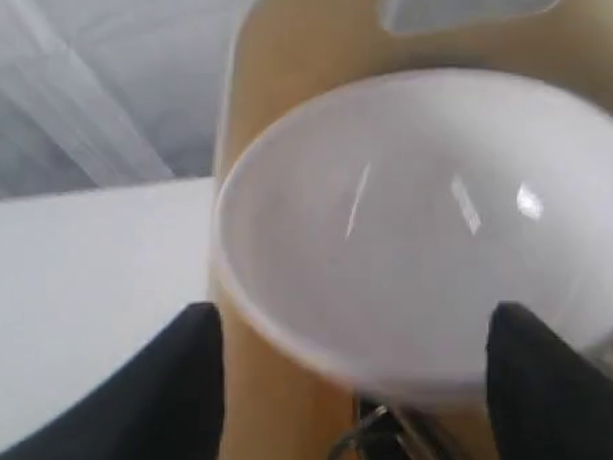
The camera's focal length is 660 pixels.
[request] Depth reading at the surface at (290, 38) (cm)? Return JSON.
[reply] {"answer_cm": 25.1}
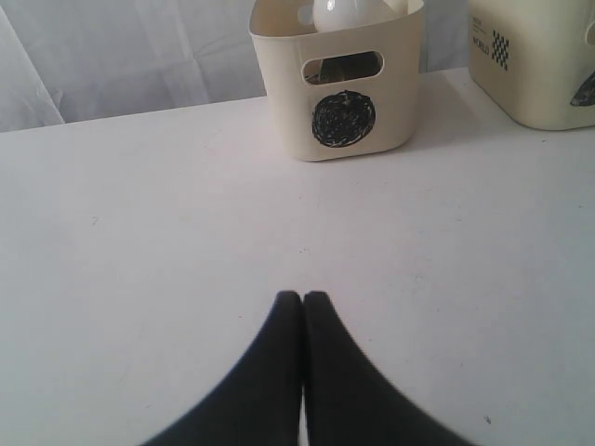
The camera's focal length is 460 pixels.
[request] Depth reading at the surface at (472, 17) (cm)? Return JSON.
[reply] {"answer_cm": 57.1}
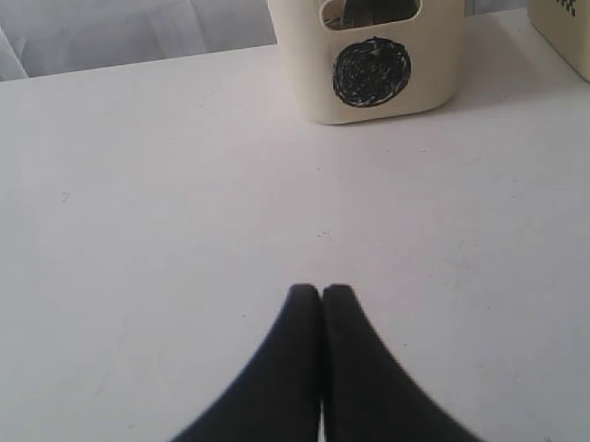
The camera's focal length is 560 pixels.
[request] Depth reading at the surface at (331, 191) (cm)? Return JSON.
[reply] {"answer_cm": 43.5}
